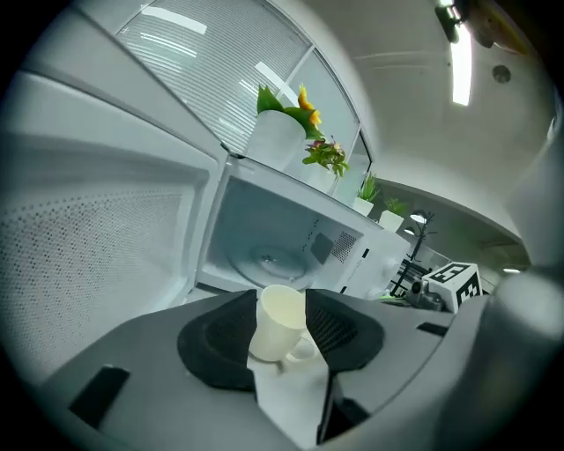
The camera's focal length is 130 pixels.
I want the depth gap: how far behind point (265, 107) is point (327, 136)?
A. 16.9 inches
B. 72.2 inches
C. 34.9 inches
C.
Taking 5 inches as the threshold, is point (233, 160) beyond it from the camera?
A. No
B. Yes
B.
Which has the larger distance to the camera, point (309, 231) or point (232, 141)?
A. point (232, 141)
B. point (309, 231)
A.
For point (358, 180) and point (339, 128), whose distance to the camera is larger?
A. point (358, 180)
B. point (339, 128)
A.
